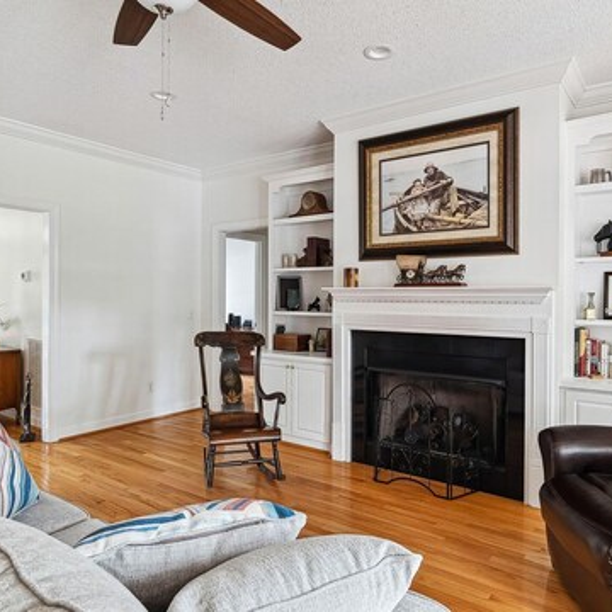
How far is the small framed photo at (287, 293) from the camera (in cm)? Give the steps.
Edges: (289, 276), (289, 311)
Real span: about 33.4 cm
Span in the image = 311 - 276 = 35 px
Focal length: about 520 px
Distance from the camera = focal length * real span / span in the image = 520 * 33.4 / 35 = 496.2 cm
